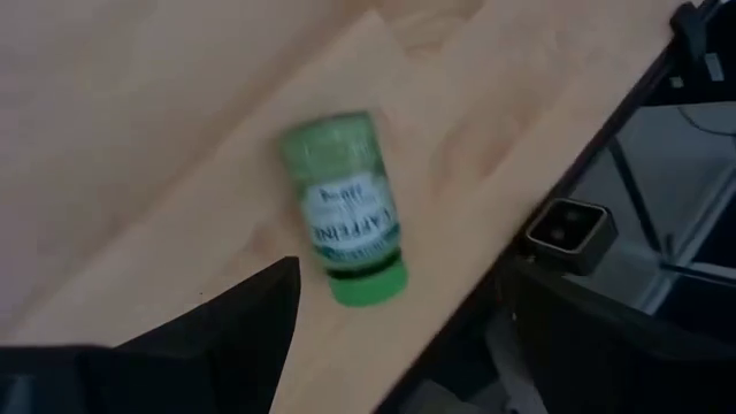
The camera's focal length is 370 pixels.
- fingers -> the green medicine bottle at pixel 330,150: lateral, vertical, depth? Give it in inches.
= left: 1.1, then up: 0.9, then forward: 2.8
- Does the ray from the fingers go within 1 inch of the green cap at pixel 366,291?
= no
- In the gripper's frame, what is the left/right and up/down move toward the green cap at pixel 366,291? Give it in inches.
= left: 0.5, then down: 2.0
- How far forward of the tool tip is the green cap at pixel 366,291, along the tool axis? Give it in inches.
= 2.9
